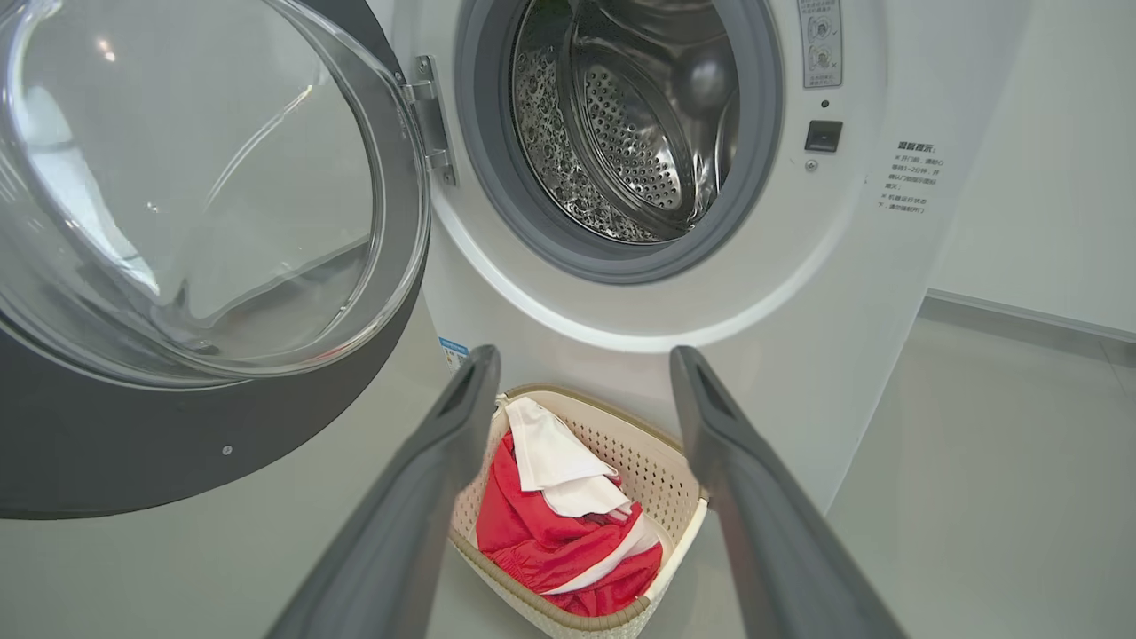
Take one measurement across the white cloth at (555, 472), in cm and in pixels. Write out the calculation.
Actual span ≈ 7.1 cm
Edges: (539, 490), (582, 444)
Span in pixels = √((582 − 539)² + (490 − 444)²) = 63 px
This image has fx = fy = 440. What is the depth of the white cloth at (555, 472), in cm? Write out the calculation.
Depth = focal length × actual span ÷ span in pixels = 440 × 7.1 ÷ 63 = 49.6 cm
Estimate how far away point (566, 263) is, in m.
0.477
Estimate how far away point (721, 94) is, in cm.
60.9
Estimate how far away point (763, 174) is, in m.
0.327
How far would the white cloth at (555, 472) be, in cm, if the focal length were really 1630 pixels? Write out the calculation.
Depth = focal length × actual span ÷ span in pixels = 1630 × 7.1 ÷ 63 = 183.7 cm
